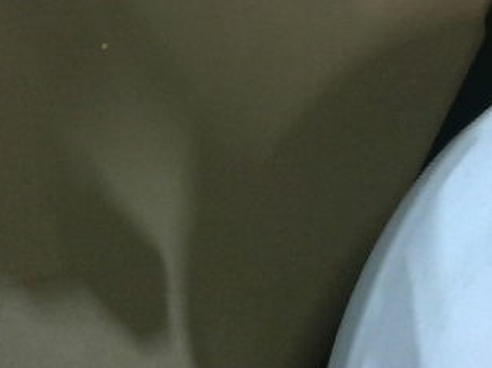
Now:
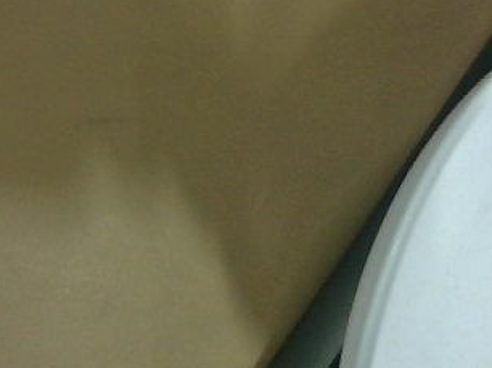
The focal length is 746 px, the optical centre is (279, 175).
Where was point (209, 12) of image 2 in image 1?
[128, 149]
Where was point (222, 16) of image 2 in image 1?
[144, 151]
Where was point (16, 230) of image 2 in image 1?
out of view
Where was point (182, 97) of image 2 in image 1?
[112, 243]
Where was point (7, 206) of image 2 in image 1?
out of view
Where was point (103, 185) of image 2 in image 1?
[38, 353]
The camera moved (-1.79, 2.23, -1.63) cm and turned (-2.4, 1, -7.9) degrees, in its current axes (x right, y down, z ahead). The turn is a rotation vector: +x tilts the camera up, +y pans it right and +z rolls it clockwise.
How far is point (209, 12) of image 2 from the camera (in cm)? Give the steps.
Match in image 1: (128, 149)
Lens distortion: small
With the camera's turn undone = (128, 149) rotated by (2.4, -1, 7.9) degrees = (121, 96)
Shift in x = 121 − 209 = -88 px
Pixels from centre = 121 − 279 = -158 px
Depth = (focal length × move right − pixels from centre × move ahead) ÷ shift = (746 × (-1.79) − (-158) × (-1.63)) ÷ (-88) = (-1335.34 − 257.54) ÷ (-88) = -1592.88 ÷ (-88) = 18.1 cm
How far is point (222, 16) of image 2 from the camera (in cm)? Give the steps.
Match in image 1: (144, 151)
Lens distortion: small
With the camera's turn undone = (144, 151) rotated by (2.4, -1, 7.9) degrees = (137, 100)
Shift in x = 137 − 222 = -85 px
Pixels from centre = 137 − 279 = -142 px
Depth = (focal length × move right − pixels from centre × move ahead) ÷ shift = (746 × (-1.79) − (-142) × (-1.63)) ÷ (-85) = (-1335.34 − 231.46) ÷ (-85) = -1566.8 ÷ (-85) = 18.4 cm
